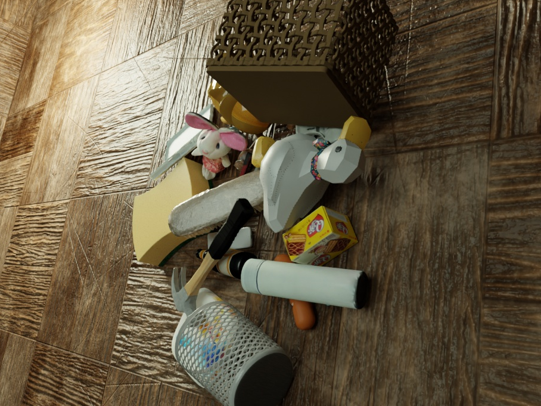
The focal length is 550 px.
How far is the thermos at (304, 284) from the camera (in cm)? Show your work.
Edge pixels: (240, 276), (368, 291)
True span parallel to the image plane ≈ 23.3 cm
Span in pixels = √((368 - 240)² + (291 - 276)²) = 129 px
Distance from the camera = focal length × true span / span in pixels = 550 × 23.3 / 129 = 99.3 cm
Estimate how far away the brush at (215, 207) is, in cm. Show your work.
Edge pixels: (168, 225), (262, 187)
True span parallel to the image plane ≈ 22.3 cm
Span in pixels = √((262 - 168)² + (225 - 187)²) = 101 px
Distance from the camera = focal length × true span / span in pixels = 550 × 22.3 / 101 = 121.4 cm
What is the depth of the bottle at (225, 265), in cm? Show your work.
Edge pixels: (195, 252), (256, 258)
True span parallel to the image plane ≈ 13.6 cm
Span in pixels = √((256 - 195)² + (258 - 252)²) = 61 px
Distance from the camera = focal length × true span / span in pixels = 550 × 13.6 / 61 = 122.6 cm
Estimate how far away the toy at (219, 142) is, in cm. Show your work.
Edge pixels: (206, 119), (207, 180)
True span parallel to the image plane ≈ 14.4 cm
Span in pixels = √((207 - 206)² + (180 - 119)²) = 61 px
Distance from the camera = focal length × true span / span in pixels = 550 × 14.4 / 61 = 129.8 cm
